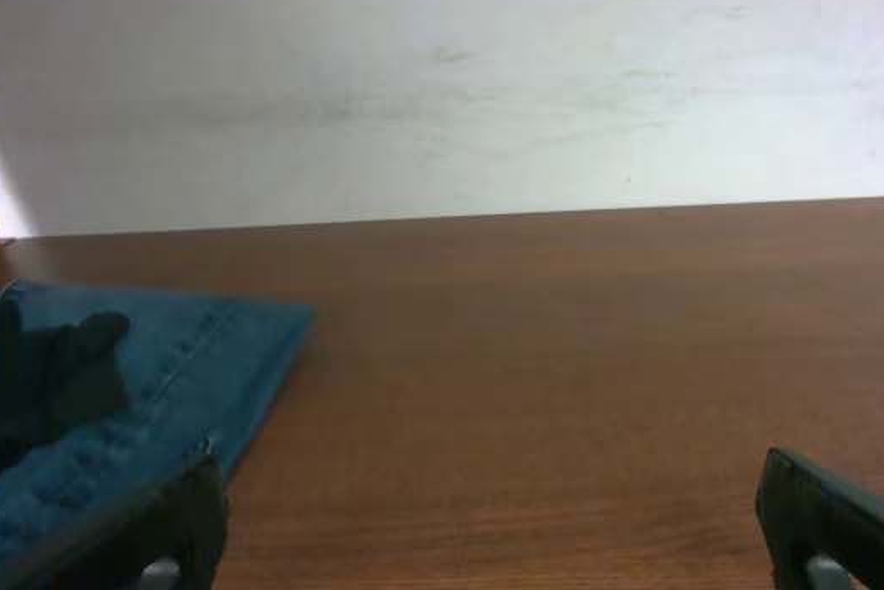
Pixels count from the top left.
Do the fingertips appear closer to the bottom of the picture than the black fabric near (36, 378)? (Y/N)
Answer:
Y
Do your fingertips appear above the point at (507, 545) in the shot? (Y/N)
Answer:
Y
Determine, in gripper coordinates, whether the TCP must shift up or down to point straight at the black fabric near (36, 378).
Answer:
down
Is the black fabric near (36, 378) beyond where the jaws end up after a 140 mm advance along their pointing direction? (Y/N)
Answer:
Y
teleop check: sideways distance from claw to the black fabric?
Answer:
256 mm to the left
